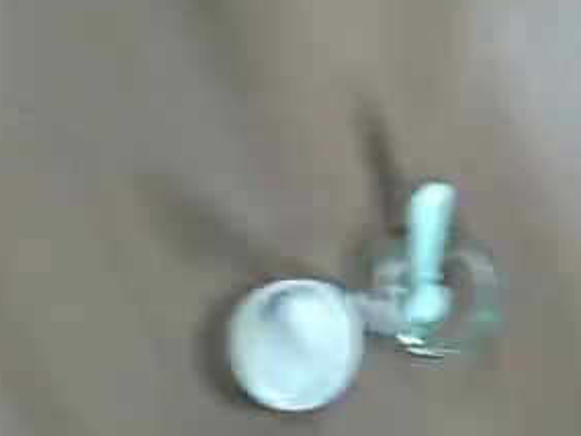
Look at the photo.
<question>Is it the spoon at (428, 222) or the bottle at (434, 295) that's closer to the camera?</question>
<answer>The spoon</answer>
<question>Determine the distance from point (309, 35) to the bottle at (434, 295).</question>
<answer>About 0.186 m</answer>
<question>which of point (303, 109) and point (577, 166) does the camera see from farther away</question>
<answer>Point (577, 166)</answer>
